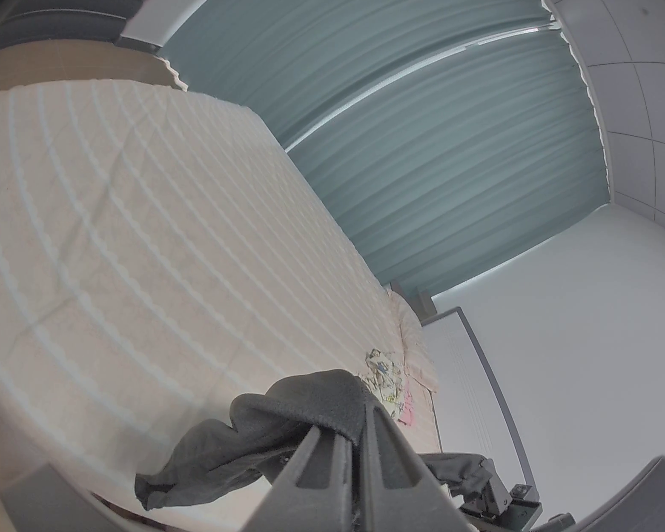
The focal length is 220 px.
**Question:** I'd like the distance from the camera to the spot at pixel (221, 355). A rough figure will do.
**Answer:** 35 centimetres or so.

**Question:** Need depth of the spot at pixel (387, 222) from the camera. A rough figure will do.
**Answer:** 172 centimetres from the camera.

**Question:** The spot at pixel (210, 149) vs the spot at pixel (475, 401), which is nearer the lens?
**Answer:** The spot at pixel (210, 149) sits closer.

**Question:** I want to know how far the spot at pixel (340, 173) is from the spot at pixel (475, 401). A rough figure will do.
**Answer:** Roughly 178 centimetres.

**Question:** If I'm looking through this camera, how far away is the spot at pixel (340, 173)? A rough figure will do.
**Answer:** It's 159 centimetres away.

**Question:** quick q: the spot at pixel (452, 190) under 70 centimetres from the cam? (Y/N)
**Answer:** N

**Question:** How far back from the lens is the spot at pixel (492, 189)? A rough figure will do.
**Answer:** Estimated at 145 centimetres.

